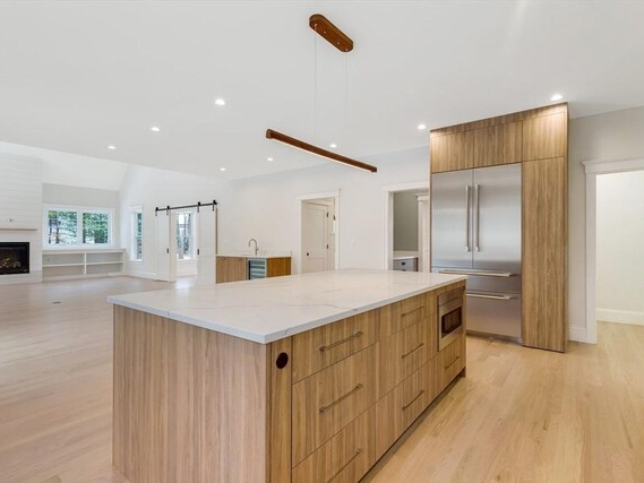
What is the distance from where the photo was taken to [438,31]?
229cm

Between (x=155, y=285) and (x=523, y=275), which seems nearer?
(x=523, y=275)

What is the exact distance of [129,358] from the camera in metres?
1.62

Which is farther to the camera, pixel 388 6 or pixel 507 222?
pixel 507 222

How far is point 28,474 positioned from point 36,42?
2902mm

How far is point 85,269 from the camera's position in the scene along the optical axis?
10081mm

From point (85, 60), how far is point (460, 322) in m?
3.80

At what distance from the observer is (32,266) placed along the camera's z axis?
8.83m

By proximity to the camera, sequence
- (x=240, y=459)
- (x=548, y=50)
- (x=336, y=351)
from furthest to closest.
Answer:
(x=548, y=50)
(x=336, y=351)
(x=240, y=459)

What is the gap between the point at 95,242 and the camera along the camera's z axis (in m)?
10.6

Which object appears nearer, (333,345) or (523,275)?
(333,345)

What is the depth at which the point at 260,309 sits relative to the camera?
1.45 metres

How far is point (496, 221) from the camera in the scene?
3.79m

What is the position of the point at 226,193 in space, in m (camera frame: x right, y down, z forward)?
(-2.28, -1.14, 8.06)

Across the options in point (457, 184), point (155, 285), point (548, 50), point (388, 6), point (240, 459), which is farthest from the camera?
point (155, 285)

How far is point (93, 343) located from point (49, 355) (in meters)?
0.43

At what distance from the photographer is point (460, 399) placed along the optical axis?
242 cm

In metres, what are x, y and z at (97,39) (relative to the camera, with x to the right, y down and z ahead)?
(-1.66, -1.51, 2.52)

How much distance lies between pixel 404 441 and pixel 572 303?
10.2 feet

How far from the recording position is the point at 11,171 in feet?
27.8

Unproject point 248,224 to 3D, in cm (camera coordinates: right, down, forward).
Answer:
(-167, -39, 761)

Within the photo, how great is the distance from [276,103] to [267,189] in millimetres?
3708

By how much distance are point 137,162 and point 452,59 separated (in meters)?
6.07
